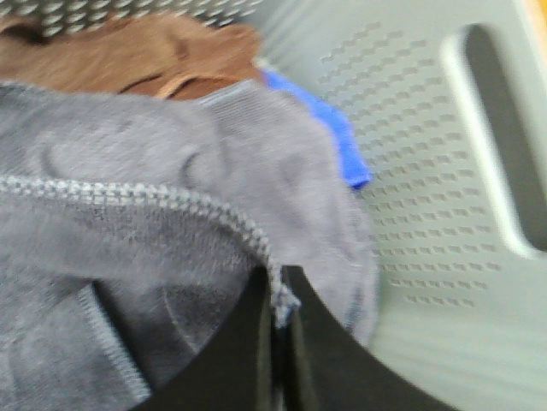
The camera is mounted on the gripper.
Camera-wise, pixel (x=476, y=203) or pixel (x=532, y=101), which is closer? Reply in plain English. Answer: Between pixel (x=476, y=203) and pixel (x=532, y=101), the one more in the foreground is pixel (x=532, y=101).
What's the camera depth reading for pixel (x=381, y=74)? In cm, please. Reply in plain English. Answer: Pixel (x=381, y=74) has a depth from the camera of 24.1 cm.
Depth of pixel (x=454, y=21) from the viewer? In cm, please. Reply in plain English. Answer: The image puts pixel (x=454, y=21) at a depth of 19.8 cm.
